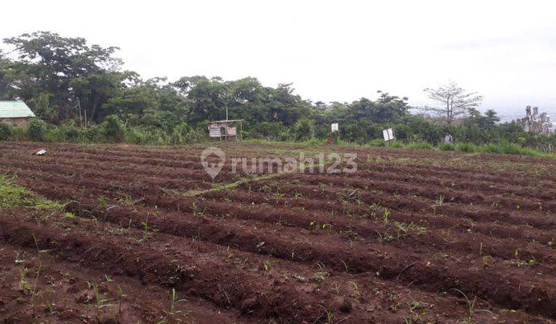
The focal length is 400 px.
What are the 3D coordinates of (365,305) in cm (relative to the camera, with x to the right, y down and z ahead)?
(72, 117, 328)

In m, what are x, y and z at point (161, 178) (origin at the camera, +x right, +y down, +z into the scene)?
(-2.42, 0.33, 8.36)

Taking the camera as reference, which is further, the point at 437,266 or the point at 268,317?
the point at 437,266

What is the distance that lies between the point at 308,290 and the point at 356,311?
48 cm

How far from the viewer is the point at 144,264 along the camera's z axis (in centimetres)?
406

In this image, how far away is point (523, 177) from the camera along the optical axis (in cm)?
898

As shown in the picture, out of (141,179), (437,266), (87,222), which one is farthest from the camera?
(141,179)

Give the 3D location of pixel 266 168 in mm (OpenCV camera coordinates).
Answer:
(-294, 152, 9868)

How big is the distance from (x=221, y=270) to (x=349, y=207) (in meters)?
2.67

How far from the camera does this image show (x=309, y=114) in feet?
92.7

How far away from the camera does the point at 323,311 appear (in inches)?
125

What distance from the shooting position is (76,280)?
12.2 ft

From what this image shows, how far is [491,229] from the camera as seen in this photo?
5.02 metres

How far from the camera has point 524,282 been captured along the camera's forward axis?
11.6ft

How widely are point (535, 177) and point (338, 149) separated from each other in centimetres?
830

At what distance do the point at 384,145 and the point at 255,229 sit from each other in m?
15.0

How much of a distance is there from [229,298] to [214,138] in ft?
62.5

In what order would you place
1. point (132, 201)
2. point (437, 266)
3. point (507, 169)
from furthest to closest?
point (507, 169), point (132, 201), point (437, 266)

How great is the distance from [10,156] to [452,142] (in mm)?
17255

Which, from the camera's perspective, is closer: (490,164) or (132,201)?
(132,201)

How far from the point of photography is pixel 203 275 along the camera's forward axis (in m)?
3.79

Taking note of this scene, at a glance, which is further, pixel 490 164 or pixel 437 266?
pixel 490 164

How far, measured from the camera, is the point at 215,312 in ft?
11.0
